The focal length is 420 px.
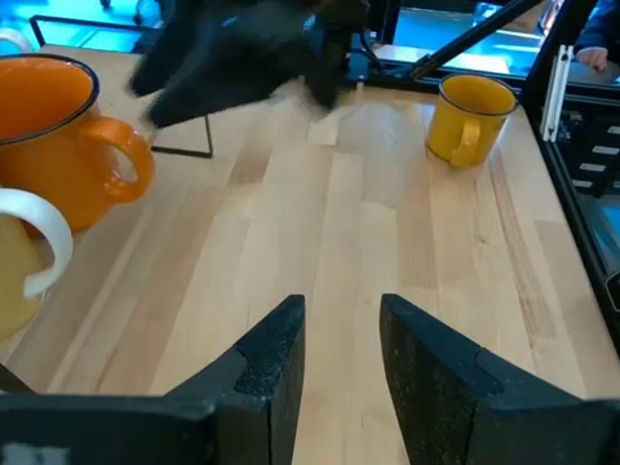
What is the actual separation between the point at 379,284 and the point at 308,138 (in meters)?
0.29

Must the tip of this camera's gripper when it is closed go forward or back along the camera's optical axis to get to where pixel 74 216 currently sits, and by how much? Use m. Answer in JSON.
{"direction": "forward", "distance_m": 0.203}

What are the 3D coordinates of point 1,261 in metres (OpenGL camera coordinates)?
(-0.168, -0.016, -0.222)

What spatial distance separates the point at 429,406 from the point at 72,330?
0.44m

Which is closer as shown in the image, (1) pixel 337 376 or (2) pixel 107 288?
(1) pixel 337 376

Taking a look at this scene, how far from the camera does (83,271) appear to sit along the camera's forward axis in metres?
0.47

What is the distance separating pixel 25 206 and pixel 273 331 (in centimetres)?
18.9

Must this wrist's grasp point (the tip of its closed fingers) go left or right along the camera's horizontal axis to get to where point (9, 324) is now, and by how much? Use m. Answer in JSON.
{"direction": "left", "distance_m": 0.191}

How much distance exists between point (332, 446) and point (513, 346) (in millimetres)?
221

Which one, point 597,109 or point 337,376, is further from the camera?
point 597,109

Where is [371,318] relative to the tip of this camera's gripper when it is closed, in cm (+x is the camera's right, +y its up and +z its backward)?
(5.8, -7.3, -34.4)

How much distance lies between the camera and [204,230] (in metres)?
0.52

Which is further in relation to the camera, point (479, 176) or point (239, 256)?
point (479, 176)

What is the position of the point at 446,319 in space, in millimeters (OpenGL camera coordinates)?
(149, -96, -459)

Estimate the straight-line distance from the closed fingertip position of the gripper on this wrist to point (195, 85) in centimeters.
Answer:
17.8

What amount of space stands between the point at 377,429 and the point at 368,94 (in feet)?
1.90

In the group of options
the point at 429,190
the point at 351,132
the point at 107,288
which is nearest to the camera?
the point at 107,288

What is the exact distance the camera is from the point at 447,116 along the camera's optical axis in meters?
0.59

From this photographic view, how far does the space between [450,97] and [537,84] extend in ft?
0.75

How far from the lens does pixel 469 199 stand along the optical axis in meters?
0.59

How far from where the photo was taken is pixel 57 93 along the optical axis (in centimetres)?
31.4

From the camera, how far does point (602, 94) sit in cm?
74.9

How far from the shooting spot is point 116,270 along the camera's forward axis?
0.47m

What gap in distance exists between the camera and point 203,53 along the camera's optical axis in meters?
0.23

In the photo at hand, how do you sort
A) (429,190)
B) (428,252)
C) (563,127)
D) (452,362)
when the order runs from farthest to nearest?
(563,127) → (429,190) → (428,252) → (452,362)

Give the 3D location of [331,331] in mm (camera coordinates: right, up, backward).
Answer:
(22, -104, -441)

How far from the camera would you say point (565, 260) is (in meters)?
0.53
